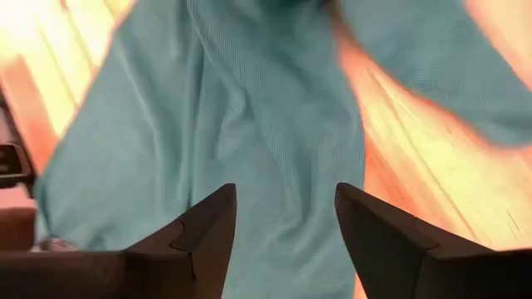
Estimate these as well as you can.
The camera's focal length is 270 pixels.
Move the jaws to point at the cloth @ (220, 106): how far each way in inches? Reply in plain English. -> The move is 2 inches left and 0 inches up.
Find the depth of the cloth @ (220, 106). Answer in inches. Reply in plain English. -> Approximately 10 inches.
